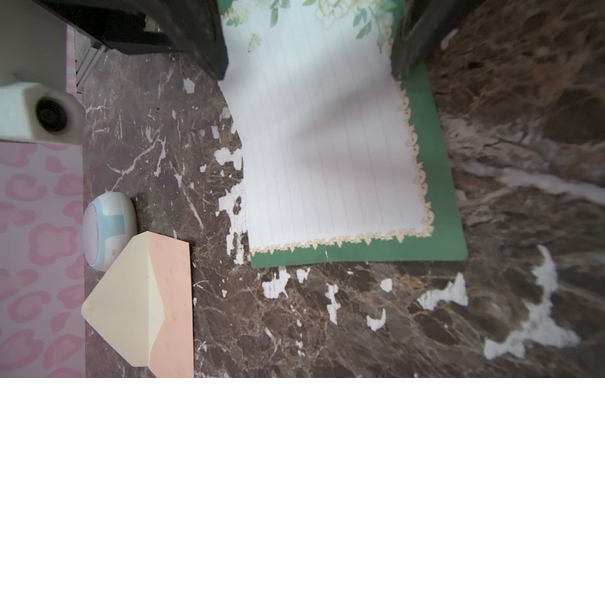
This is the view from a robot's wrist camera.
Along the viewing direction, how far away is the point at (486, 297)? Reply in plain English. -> It's about 8.1 centimeters away.
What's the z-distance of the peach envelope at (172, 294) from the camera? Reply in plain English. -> I'd estimate 22.7 centimeters.
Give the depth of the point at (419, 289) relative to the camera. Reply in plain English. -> 9.3 centimeters or so.
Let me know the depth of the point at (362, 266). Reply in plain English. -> It's about 10.8 centimeters away.
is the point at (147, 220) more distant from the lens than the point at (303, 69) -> Yes.
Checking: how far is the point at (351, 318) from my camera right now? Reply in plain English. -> 11.2 centimeters from the camera.
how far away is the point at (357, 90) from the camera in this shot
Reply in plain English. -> Roughly 10.8 centimeters.
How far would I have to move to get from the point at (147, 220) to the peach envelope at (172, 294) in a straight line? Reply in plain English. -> ~10.4 centimeters
